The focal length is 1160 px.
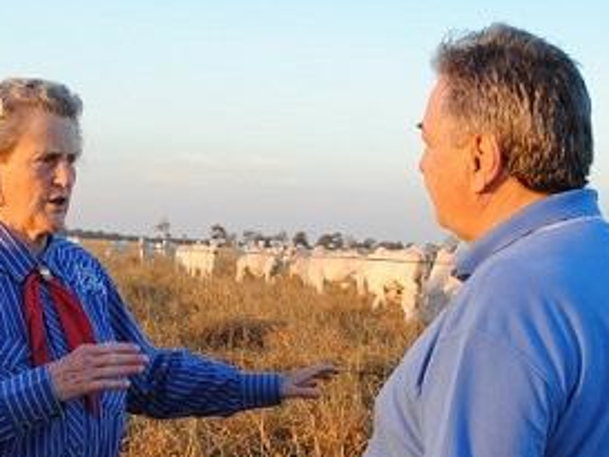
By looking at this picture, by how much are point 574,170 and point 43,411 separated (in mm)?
1127

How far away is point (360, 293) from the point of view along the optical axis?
2231 centimetres

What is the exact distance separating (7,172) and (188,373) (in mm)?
701

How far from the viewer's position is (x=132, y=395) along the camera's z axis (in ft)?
9.55

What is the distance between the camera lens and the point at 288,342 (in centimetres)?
1114

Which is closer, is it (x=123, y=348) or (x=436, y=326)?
(x=436, y=326)

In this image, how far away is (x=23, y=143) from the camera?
100 inches

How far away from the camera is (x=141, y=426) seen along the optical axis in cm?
633

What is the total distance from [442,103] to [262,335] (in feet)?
35.0

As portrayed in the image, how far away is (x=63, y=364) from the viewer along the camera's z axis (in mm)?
2275

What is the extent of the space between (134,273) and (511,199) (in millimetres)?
22907

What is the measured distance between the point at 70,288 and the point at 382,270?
1955cm

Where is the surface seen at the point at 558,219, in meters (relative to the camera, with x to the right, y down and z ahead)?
(0.38, -0.01, 1.77)

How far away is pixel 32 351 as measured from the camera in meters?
2.48

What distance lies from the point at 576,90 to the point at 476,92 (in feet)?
0.49

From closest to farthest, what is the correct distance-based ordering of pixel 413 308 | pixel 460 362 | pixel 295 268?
pixel 460 362
pixel 413 308
pixel 295 268

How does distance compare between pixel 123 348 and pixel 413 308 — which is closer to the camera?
pixel 123 348

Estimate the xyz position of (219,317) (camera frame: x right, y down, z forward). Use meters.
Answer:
(-0.97, 1.02, 13.17)

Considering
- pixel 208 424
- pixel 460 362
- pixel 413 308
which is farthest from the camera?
pixel 413 308

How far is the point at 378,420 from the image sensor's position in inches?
73.9

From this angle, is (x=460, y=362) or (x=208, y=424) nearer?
(x=460, y=362)

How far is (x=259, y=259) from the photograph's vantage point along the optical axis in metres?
28.7

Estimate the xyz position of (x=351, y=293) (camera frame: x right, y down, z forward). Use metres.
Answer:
(0.91, 1.28, 22.80)
